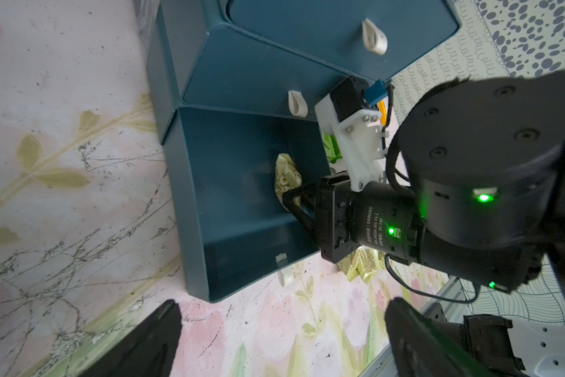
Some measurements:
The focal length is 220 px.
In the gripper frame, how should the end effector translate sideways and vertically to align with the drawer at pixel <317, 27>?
right: 0.020 metres, up: 0.110 metres
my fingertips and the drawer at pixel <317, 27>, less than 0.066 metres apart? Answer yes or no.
no
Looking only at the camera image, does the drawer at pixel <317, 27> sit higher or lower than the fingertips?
higher
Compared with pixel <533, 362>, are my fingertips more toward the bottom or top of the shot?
top
